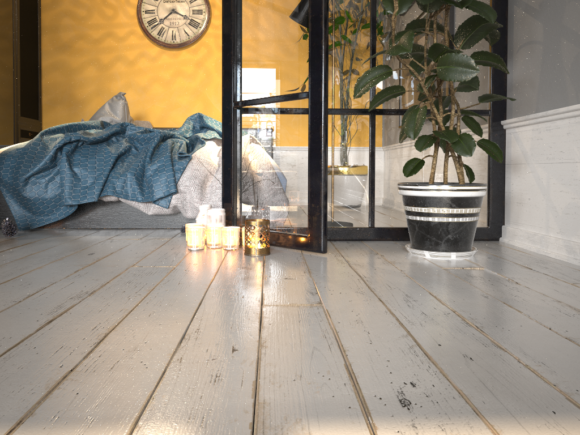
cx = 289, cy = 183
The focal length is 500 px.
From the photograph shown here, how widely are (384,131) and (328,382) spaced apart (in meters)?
1.80

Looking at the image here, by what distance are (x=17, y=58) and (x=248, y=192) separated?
3324mm

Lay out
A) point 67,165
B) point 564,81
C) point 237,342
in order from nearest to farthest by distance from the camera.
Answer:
1. point 237,342
2. point 564,81
3. point 67,165

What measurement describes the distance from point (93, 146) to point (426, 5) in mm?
2017

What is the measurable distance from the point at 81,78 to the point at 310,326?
4.65 m

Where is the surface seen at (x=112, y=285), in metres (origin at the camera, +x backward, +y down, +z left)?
(-1.50, 0.30, 0.53)

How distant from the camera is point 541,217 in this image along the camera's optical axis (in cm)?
216

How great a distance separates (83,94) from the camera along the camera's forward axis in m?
5.01

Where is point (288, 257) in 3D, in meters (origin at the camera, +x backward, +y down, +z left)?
(-1.99, 0.29, 0.01)

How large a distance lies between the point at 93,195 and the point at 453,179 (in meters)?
1.91

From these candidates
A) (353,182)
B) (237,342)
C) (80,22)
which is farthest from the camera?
(80,22)

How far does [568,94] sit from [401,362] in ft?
5.06

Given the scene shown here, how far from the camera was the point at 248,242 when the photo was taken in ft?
6.63

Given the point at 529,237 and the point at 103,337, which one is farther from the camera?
the point at 529,237

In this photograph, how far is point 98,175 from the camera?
2.81 meters

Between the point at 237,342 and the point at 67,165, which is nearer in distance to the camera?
the point at 237,342

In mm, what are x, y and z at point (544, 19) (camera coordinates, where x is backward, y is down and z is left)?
(-2144, -701, -1087)

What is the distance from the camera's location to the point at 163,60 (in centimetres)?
504

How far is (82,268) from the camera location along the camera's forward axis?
1744 mm

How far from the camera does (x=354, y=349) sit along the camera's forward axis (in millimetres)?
962

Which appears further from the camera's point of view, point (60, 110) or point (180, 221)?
point (60, 110)

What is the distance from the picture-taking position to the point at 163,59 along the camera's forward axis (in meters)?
5.04

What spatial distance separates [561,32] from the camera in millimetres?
2019
